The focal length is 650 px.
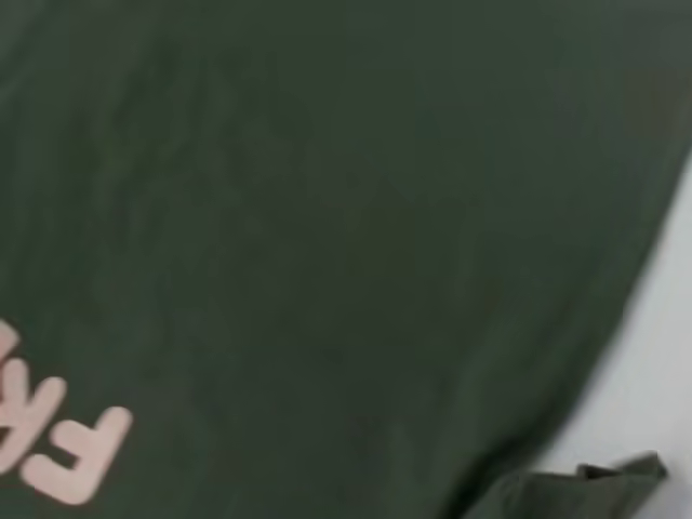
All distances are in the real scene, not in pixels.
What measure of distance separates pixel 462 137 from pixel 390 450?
179mm

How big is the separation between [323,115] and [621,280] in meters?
0.188

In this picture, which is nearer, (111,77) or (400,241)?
(400,241)

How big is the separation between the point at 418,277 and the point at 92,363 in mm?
167

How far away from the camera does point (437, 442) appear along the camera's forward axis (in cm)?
29.5

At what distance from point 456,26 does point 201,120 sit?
16.8cm

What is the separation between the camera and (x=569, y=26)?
405mm

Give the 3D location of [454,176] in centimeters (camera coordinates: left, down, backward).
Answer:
(-5.6, -4.7, -36.1)

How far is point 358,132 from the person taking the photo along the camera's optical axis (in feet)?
1.244

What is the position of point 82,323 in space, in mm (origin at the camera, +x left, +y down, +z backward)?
(137, 31, -335)

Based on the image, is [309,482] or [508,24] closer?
[309,482]

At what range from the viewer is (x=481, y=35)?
1.333 ft

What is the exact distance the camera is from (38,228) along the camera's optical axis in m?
0.362

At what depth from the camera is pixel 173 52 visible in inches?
16.40

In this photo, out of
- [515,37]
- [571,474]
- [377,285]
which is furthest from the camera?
[515,37]

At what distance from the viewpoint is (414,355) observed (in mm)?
315

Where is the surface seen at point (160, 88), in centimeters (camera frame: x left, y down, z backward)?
(11.7, -10.7, -40.4)

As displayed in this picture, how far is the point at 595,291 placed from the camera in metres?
0.326

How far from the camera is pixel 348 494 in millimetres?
288

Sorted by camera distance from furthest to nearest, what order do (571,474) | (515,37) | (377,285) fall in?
(515,37), (377,285), (571,474)

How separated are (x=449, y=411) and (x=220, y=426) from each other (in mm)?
106

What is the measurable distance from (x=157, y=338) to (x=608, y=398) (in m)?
0.217

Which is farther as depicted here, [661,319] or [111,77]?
[111,77]
